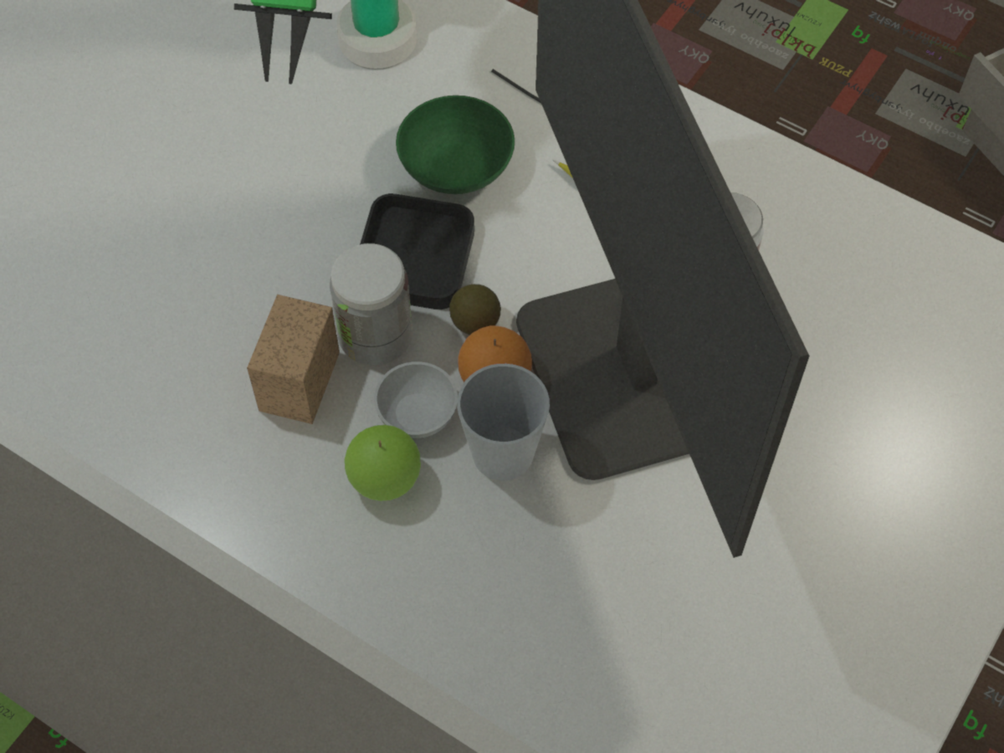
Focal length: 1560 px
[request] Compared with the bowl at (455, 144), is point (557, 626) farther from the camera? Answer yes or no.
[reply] No.
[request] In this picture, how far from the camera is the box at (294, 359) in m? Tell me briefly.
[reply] The camera sees the box at (294, 359) at a depth of 1.5m.
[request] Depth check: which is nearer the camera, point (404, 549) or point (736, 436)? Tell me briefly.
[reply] Comparing point (404, 549) with point (736, 436), the nearer to the camera is point (736, 436).
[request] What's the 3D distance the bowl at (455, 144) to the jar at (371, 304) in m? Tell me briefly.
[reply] The vector from the bowl at (455, 144) to the jar at (371, 304) has a length of 0.3m.
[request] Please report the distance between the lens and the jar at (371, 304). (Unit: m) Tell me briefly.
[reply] Looking through the camera, the jar at (371, 304) is about 1.5m away.
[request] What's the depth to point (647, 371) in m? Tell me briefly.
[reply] From the viewpoint of this photo, point (647, 371) is 1.6m away.
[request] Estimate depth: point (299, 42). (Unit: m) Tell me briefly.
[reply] From the viewpoint of this photo, point (299, 42) is 1.4m away.
